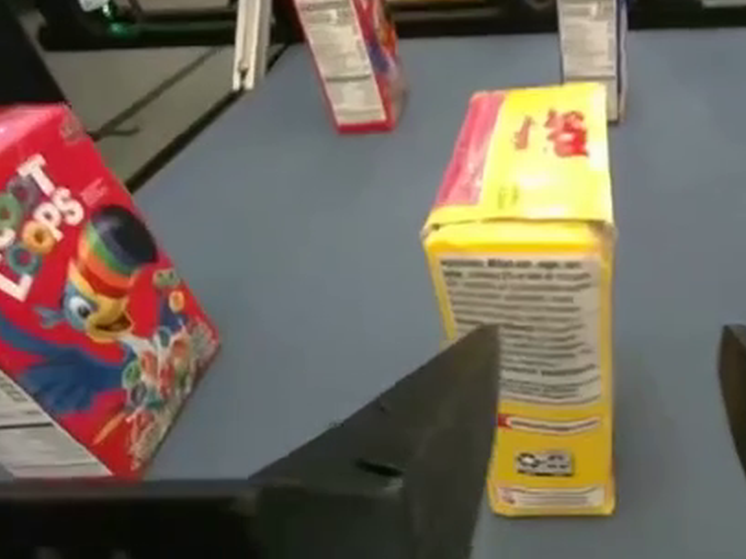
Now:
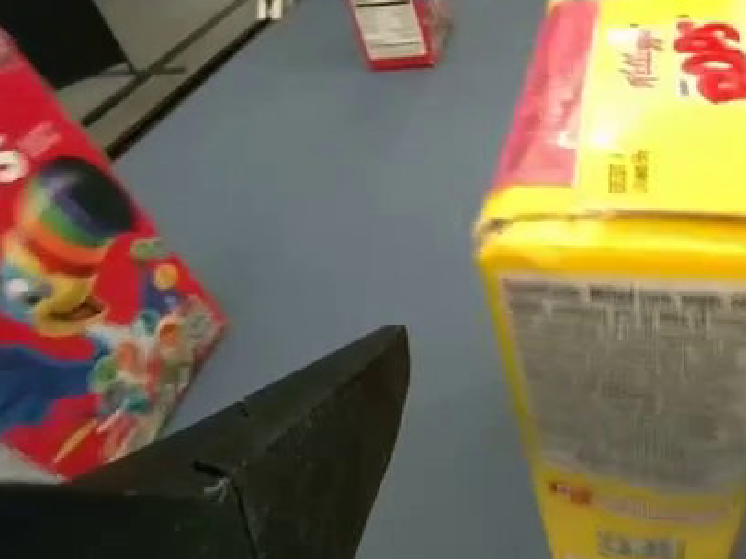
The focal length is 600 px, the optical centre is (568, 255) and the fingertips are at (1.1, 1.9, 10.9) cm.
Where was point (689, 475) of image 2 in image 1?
[564, 389]
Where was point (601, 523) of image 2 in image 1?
[516, 441]
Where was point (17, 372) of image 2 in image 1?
[72, 369]
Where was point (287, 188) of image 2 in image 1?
[268, 234]
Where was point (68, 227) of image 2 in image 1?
[110, 258]
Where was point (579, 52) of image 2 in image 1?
[487, 130]
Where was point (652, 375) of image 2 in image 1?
[528, 313]
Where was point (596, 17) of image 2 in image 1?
[500, 107]
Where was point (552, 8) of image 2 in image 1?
[473, 100]
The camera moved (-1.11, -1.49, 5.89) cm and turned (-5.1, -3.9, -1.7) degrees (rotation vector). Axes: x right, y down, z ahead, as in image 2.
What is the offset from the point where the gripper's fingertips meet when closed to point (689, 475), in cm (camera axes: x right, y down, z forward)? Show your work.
Match in image 1: (564, 389)
Lens distortion: small
With the camera's turn undone = (564, 389) rotated by (5.1, 3.9, 1.7) degrees = (602, 334)
Shift in y = 334 - 475 = -141 px
Pixels from centre = 334 - 255 = 79 px
Depth = (focal length · move down - pixels from centre · move ahead) / shift = (600 · (-1.49) - 79 · 5.89) / (-141) = (-894 - 465.31) / (-141) = -1359.31 / (-141) = 9.6 cm
Right of the camera = (x - centre x) · depth / focal length = (689 - 568) · 9.6 / 600 = 1.9 cm
Down from the camera = (y - centre y) · depth / focal length = (475 - 255) · 9.6 / 600 = 3.5 cm
Offset = (right, down, depth) - fingertips = (1.9, 3.5, 9.6) - (1.1, 1.9, 10.9) = (0.8, 1.6, -1.3) cm
Would the fingertips close on that exact spot? maybe
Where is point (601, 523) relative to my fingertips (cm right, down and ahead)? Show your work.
Match in image 1: (516, 441)
Lens distortion: small
With the camera's turn undone = (516, 441) rotated by (5.1, 3.9, 1.7) degrees = (553, 382)
Shift in y = 382 - 523 = -141 px
Pixels from centre = 382 - 255 = 127 px
Depth = (focal length · move down - pixels from centre · move ahead) / shift = (600 · (-1.49) - 127 · 5.89) / (-141) = (-894 - 748.03) / (-141) = -1642.03 / (-141) = 11.6 cm
Right of the camera = (x - centre x) · depth / focal length = (601 - 568) · 11.6 / 600 = 0.6 cm
Down from the camera = (y - centre y) · depth / focal length = (523 - 255) · 11.6 / 600 = 5.2 cm
Offset = (right, down, depth) - fingertips = (0.6, 5.2, 11.6) - (1.1, 1.9, 10.9) = (-0.5, 3.3, 0.7) cm
Would the fingertips close on that exact spot? no
